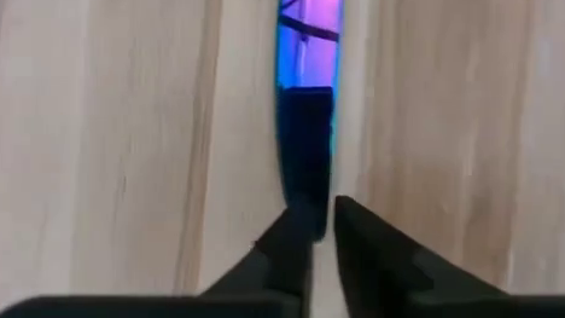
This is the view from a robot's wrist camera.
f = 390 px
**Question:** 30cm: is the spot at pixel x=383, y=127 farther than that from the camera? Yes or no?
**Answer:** no

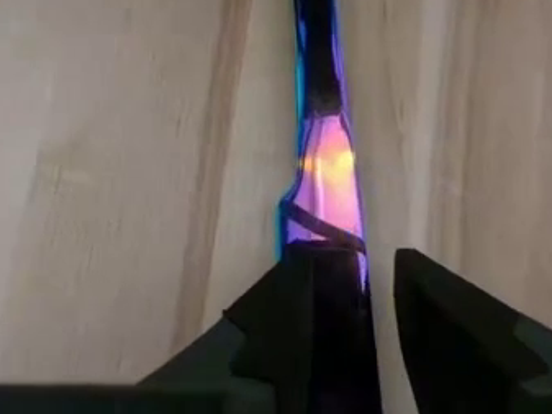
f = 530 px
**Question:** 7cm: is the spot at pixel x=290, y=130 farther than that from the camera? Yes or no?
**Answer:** yes

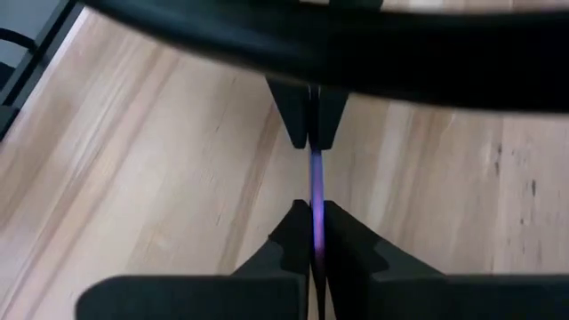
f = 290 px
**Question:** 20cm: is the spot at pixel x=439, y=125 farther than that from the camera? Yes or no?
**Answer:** no

